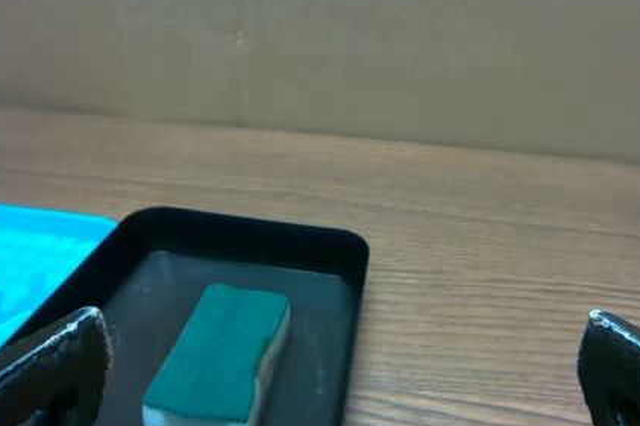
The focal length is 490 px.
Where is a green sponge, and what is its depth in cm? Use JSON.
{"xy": [205, 393], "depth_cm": 25.2}
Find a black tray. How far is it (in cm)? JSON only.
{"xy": [175, 250], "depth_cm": 39.4}
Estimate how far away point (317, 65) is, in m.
0.582
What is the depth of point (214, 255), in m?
0.392
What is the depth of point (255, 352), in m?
0.277
